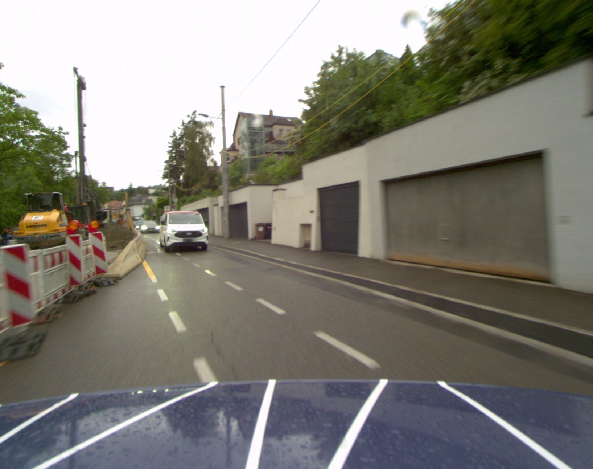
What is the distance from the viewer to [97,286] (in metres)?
7.47

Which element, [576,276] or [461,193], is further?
[461,193]

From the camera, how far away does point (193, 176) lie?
4801 centimetres

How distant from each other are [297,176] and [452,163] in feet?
71.1

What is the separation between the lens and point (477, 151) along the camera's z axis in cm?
664

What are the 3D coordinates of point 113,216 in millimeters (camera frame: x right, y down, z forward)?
(-28624, -2835, 49264)

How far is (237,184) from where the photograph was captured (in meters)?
41.3

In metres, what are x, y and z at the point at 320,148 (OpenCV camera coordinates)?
(1.74, -6.55, 24.97)

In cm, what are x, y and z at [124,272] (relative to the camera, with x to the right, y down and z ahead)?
(-490, 106, 913)

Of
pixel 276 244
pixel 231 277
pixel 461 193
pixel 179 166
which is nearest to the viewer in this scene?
pixel 461 193

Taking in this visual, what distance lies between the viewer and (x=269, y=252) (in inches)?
543

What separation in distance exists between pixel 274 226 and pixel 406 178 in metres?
8.56

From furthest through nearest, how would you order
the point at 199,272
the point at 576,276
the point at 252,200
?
the point at 252,200
the point at 199,272
the point at 576,276

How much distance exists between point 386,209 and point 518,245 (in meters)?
3.56

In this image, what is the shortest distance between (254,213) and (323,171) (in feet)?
25.8

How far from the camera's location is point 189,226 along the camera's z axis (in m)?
15.2

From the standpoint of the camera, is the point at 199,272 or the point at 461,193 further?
the point at 199,272

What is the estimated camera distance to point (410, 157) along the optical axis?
8275 millimetres

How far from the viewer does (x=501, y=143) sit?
625 centimetres

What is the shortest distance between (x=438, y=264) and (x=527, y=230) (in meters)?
2.10

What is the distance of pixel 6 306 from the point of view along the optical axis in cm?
383

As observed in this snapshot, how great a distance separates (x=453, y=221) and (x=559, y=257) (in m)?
2.12

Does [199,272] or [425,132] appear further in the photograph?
[199,272]
